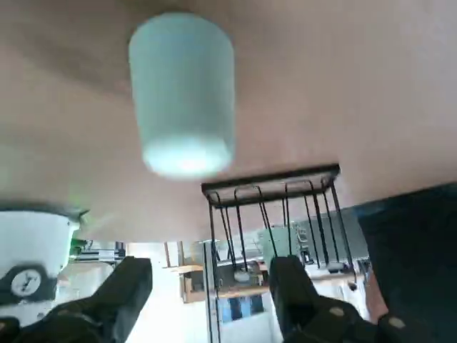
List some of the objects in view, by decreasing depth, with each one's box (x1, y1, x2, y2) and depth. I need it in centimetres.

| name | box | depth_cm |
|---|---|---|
| black wire rack | [201, 164, 356, 298] | 52.2 |
| pale green cylinder | [129, 13, 235, 179] | 16.0 |

